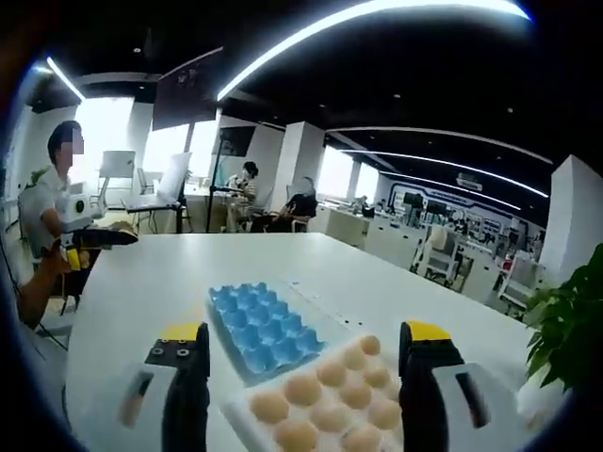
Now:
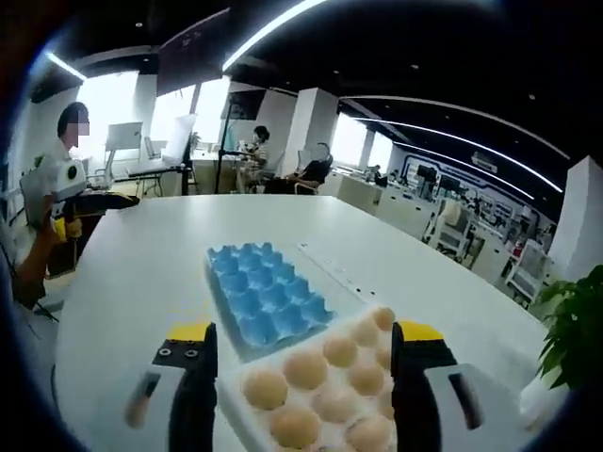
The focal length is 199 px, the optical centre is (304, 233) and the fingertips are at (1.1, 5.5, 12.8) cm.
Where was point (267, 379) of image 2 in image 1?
[270, 399]
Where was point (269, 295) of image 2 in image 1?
[268, 330]
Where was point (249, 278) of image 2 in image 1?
[248, 315]
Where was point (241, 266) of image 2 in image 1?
[240, 304]
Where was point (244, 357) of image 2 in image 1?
[248, 382]
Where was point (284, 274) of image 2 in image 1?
[279, 311]
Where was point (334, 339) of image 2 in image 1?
[325, 364]
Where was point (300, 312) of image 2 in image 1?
[295, 343]
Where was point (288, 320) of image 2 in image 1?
[286, 351]
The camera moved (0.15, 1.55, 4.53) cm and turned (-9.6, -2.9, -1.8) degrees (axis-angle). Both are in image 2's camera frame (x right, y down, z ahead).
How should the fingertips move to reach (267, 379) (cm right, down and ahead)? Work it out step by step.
Match in image 1: (270, 399)
Lens distortion: too large to triangulate
Depth ≈ 16.0 cm
Right of the camera ≈ -3.8 cm
Down from the camera ≈ 14.8 cm
From the fingertips = (right, down, depth) − fingertips = (-3.8, 14.8, 16.0) − (1.1, 5.5, 12.8) = (-4.9, 9.3, 3.2) cm
Between the fingers? no
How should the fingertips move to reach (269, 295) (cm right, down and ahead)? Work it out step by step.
Match in image 1: (268, 330)
Lens distortion: small
Without the rotation = (268, 330) rotated by (9.6, 2.9, 1.8) degrees = (278, 290)
Parallax in x = 278 − 269 = 9 px, too small to triangulate
Depth ≈ 29.4 cm
Right of the camera ≈ -5.3 cm
Down from the camera ≈ 9.5 cm
From the fingertips = (right, down, depth) − fingertips = (-5.3, 9.5, 29.4) − (1.1, 5.5, 12.8) = (-6.4, 4.0, 16.6) cm
Between the fingers? no
